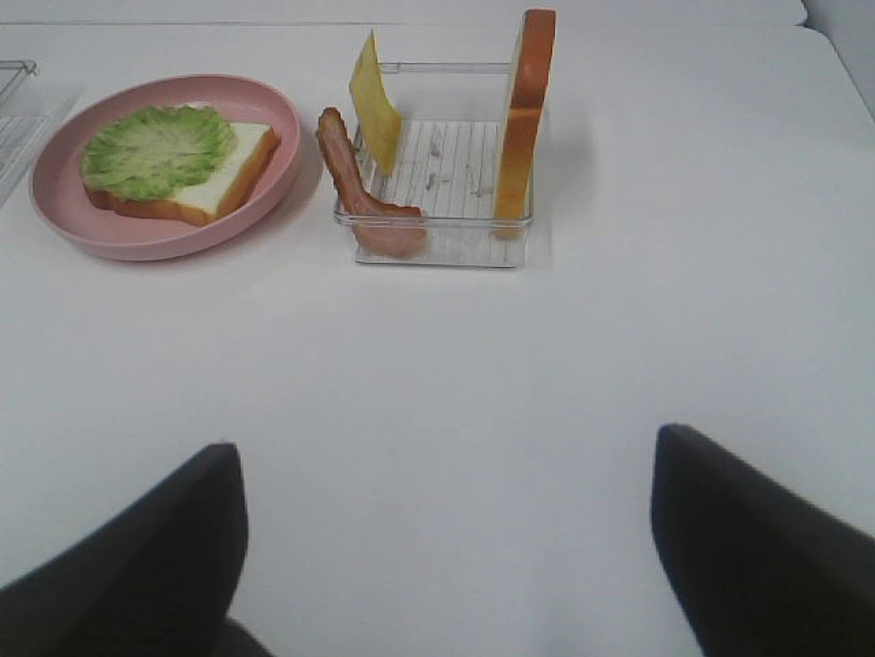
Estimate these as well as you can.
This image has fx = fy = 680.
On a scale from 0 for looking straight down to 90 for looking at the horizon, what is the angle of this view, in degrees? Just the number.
38
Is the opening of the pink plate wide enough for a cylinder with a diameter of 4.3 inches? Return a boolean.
True
